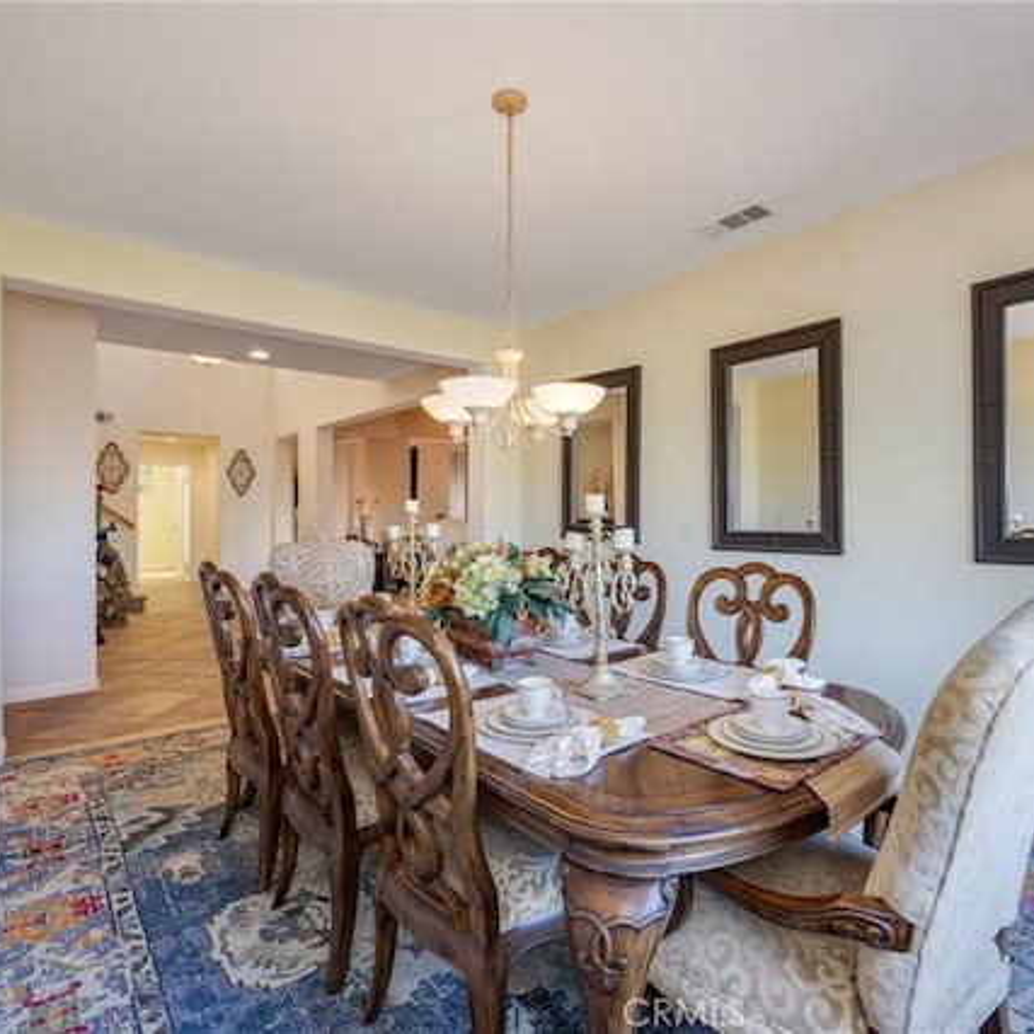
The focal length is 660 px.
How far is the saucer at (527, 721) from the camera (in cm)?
154.1
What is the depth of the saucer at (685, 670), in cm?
208.6
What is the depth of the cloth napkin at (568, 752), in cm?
132.5
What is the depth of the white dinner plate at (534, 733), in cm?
153.6
